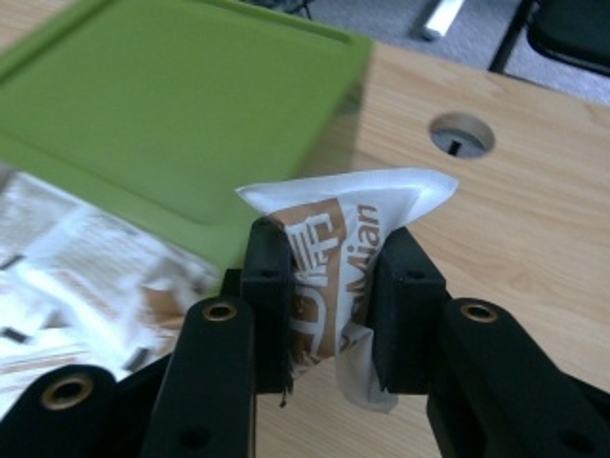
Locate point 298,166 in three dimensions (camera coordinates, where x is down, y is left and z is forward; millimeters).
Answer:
(-20, 2, 137)

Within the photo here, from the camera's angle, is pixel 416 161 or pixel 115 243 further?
pixel 416 161

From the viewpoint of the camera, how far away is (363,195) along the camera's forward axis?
88 millimetres

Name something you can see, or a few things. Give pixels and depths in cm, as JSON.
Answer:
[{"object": "sachets", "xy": [23, 277], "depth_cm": 15.8}, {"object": "green lid", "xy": [157, 105], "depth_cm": 15.4}]

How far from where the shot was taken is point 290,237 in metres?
0.087

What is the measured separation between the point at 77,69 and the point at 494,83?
1.074 feet

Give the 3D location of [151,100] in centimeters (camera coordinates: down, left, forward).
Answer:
(-4.9, 5.9, 15.6)

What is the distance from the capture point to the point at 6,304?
0.155 m

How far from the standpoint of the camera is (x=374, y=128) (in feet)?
1.071

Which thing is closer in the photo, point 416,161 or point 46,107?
point 46,107

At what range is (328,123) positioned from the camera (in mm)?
151

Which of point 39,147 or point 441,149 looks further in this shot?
point 441,149

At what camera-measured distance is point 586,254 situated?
0.271m

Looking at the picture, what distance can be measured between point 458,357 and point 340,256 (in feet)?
0.091

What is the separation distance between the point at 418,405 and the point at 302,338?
0.519ft

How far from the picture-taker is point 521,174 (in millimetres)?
306

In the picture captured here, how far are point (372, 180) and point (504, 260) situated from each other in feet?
0.689

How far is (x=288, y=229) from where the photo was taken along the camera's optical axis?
87mm
